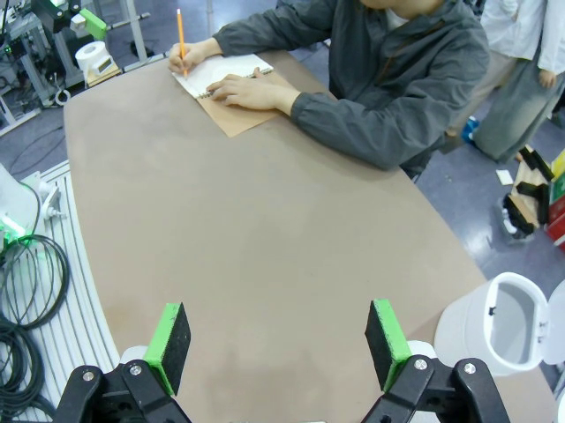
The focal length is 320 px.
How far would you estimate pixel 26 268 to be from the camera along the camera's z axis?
57.8 centimetres

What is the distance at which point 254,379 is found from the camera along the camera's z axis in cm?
40.5

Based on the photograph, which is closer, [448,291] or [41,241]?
[448,291]

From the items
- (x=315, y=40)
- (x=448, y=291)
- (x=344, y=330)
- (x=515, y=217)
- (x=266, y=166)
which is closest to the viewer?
(x=344, y=330)

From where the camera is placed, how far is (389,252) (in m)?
0.514

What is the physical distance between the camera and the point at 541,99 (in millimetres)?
1282

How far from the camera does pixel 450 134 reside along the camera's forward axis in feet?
6.375

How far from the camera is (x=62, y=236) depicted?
0.632 m

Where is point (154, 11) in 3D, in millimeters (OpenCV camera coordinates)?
(-1349, -2194, 2672)

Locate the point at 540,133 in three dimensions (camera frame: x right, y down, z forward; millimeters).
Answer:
(2352, -795, 2172)

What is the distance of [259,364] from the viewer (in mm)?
416

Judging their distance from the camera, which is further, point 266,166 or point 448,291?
point 266,166

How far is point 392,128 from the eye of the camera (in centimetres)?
52.5

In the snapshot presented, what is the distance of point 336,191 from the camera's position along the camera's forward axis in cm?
56.6

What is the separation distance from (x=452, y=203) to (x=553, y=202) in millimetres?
876

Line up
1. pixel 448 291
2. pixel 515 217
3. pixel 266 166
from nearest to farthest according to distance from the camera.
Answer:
pixel 448 291
pixel 266 166
pixel 515 217

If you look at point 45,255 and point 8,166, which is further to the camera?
point 8,166

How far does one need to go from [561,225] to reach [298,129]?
199.4cm

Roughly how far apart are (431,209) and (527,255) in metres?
1.614

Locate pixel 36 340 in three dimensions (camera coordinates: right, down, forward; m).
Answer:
(-0.530, 0.259, 0.506)

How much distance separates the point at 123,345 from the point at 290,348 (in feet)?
0.814

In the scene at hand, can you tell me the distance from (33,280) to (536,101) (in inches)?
90.33

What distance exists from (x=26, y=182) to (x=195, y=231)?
59.4cm
